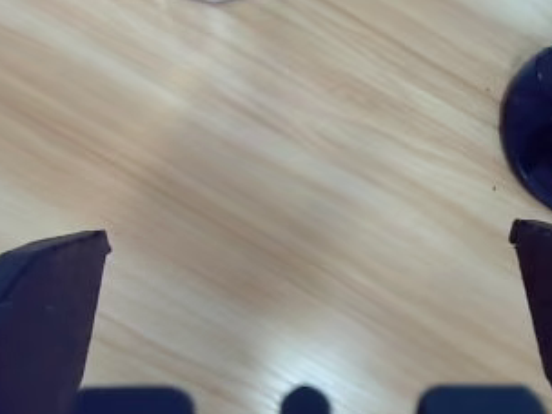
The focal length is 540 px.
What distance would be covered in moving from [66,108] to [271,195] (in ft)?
0.404

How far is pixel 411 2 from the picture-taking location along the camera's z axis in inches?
13.26

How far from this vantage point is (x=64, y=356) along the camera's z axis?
9.8 centimetres

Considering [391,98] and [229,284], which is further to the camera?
[391,98]

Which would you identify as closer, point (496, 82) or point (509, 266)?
point (509, 266)

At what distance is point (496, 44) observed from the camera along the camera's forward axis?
1.099ft

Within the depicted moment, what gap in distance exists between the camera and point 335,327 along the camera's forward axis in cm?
29.8

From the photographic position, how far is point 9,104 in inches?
12.25

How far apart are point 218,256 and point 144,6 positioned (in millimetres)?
150

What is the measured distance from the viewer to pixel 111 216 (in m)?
0.303

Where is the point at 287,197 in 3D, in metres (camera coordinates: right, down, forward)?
(0.007, -0.005, 0.310)

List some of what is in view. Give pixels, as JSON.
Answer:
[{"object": "black wire capsule stand", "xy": [536, 128]}]

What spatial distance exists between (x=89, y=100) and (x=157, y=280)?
0.108 metres

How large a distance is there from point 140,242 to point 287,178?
0.089 metres

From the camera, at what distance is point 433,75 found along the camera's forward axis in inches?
12.96

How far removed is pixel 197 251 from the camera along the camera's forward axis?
30.2 centimetres

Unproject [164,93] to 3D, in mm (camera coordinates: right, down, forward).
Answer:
(-63, -64, 318)
